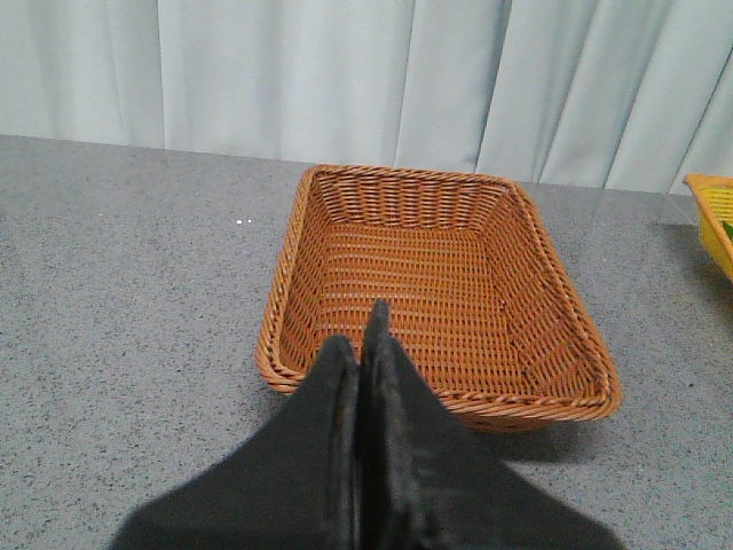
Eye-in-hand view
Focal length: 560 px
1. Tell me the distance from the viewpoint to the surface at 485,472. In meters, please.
0.070 meters
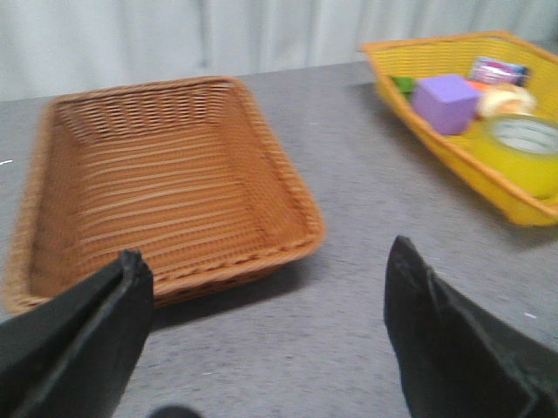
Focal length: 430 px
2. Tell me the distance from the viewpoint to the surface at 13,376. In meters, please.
0.062 meters
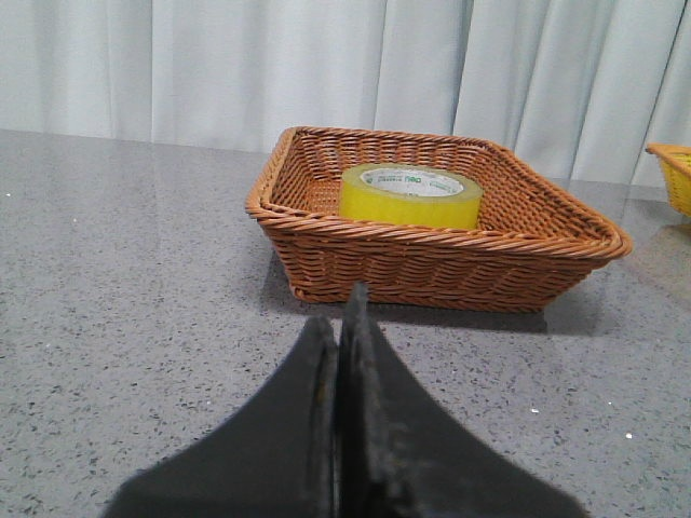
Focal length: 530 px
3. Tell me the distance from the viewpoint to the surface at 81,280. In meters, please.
0.357 meters
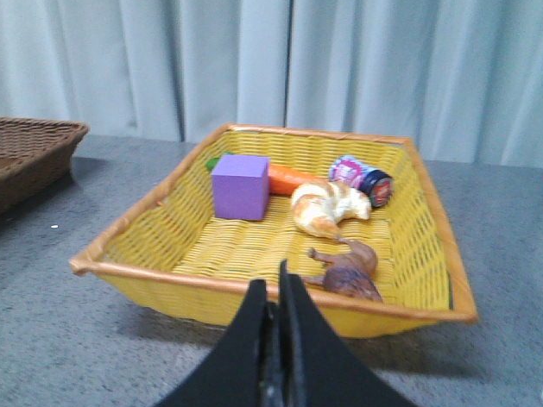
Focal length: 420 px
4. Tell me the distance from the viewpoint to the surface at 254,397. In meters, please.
0.064 meters
